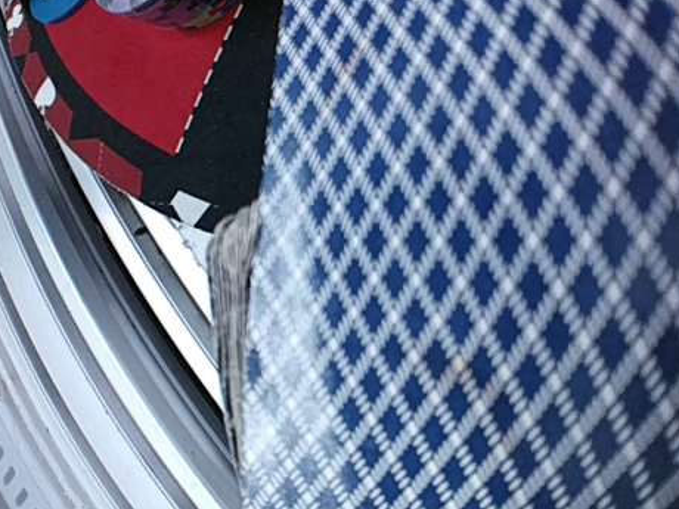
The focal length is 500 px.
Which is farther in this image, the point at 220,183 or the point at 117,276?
the point at 117,276

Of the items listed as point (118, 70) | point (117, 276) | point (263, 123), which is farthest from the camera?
point (117, 276)

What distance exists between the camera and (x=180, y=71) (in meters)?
0.15

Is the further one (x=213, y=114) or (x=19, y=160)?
(x=19, y=160)

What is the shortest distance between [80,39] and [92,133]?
43 millimetres

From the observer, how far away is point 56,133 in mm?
172

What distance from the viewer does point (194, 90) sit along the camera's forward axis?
14.6 centimetres

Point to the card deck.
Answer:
(554,267)

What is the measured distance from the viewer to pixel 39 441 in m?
0.18

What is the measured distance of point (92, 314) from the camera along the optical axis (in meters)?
0.17

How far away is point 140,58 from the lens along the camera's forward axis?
6.11 inches

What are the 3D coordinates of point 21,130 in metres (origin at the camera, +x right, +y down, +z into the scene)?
(-0.144, -0.054, 0.191)

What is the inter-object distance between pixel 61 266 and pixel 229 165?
0.279ft

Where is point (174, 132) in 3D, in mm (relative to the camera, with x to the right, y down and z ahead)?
(-52, -38, 149)

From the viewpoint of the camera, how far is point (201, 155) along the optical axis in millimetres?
145

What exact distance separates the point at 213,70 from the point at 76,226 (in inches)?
3.48

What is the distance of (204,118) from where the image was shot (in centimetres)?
14.5
